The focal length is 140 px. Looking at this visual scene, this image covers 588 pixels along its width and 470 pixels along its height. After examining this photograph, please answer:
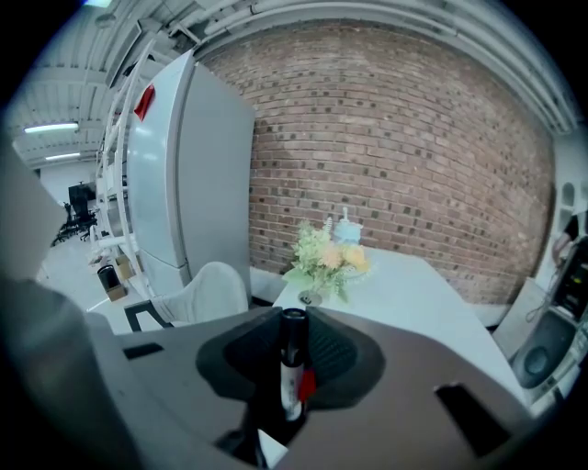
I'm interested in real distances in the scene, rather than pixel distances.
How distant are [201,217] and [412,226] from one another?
1.124m

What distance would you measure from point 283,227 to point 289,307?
0.687 meters

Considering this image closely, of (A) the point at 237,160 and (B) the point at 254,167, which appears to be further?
(B) the point at 254,167

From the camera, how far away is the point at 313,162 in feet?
2.494

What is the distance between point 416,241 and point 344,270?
80.3 centimetres

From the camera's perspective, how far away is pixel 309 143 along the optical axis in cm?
73.3

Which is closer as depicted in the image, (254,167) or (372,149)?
(372,149)

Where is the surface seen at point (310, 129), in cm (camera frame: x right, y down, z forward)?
(9.6, -63.5, 70.5)

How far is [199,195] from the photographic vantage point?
49.9 centimetres

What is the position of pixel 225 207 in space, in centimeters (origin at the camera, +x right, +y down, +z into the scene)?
(-36.3, -15.0, 67.6)

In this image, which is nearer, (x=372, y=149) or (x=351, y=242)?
(x=351, y=242)

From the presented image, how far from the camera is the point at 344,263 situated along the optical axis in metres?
0.260

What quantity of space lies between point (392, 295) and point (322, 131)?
86.9 centimetres

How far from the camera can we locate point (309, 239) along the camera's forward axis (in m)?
0.345

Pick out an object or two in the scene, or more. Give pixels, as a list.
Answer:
- black pen (290, 367)

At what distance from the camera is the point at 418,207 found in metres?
0.654

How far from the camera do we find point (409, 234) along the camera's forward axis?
71.2 centimetres

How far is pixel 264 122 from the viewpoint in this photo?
758 millimetres
